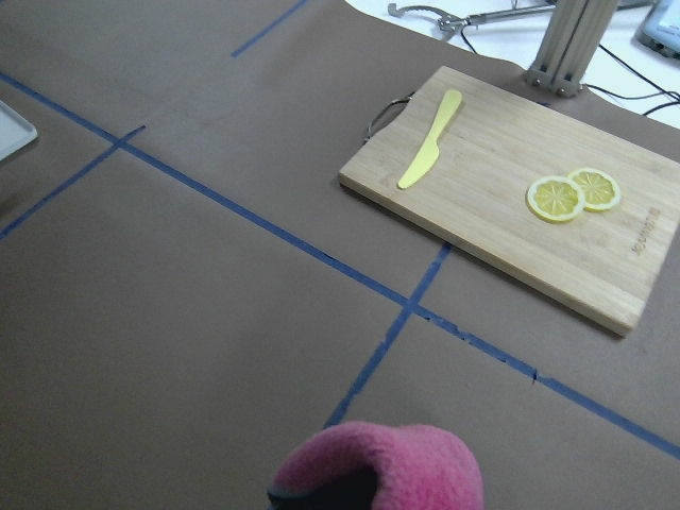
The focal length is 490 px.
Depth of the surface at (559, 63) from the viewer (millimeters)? About 607 millimeters
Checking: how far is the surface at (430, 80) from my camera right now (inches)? About 24.9 inches
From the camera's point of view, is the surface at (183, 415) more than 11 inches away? Yep
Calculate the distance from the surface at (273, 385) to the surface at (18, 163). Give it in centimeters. About 41.6 centimeters
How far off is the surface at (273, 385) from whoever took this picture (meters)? About 0.427 meters
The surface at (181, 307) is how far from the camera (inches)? About 18.5 inches
